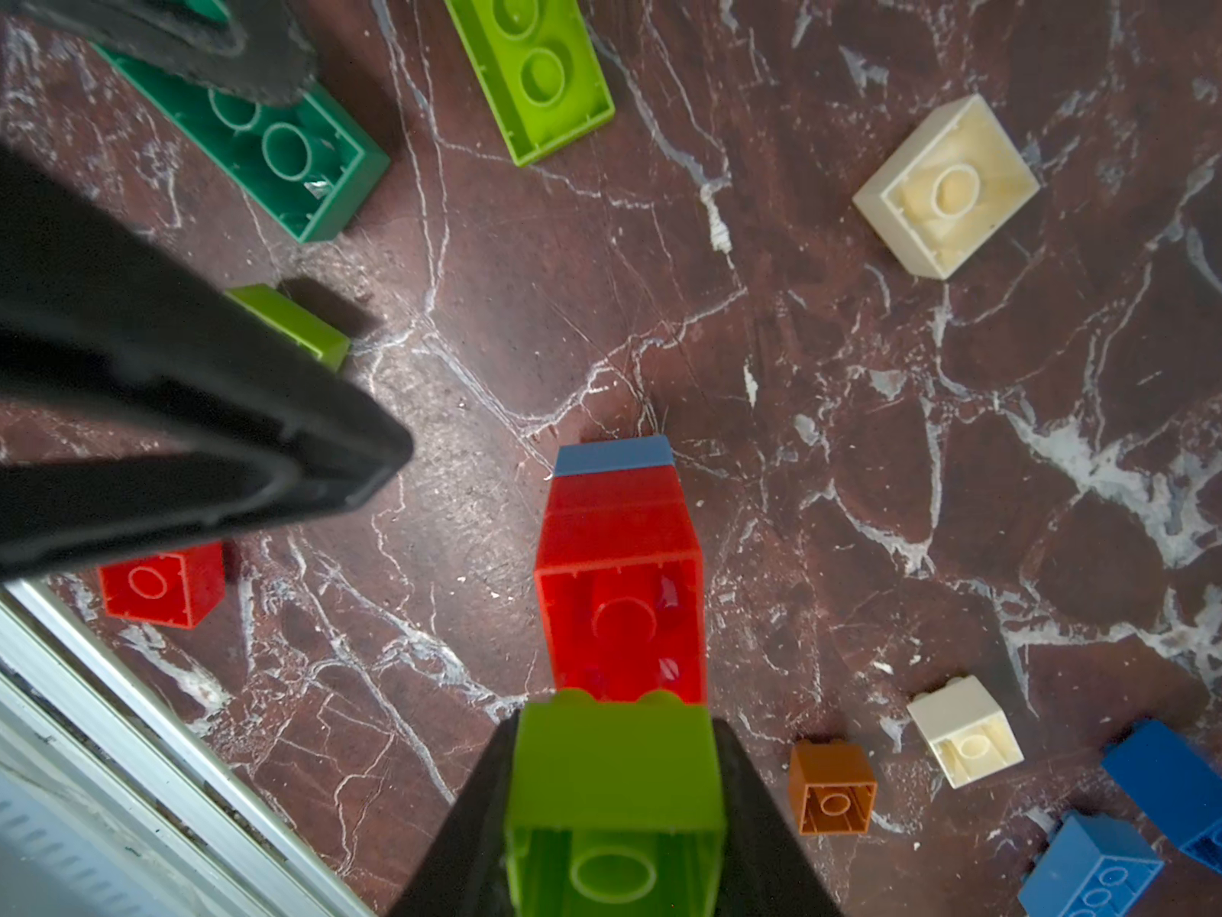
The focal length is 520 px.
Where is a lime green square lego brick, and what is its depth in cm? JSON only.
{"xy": [528, 46], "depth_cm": 14.4}
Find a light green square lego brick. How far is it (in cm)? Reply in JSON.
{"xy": [615, 807], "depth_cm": 7.2}
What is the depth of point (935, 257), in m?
0.150
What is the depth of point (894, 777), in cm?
26.0
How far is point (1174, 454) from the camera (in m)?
0.197
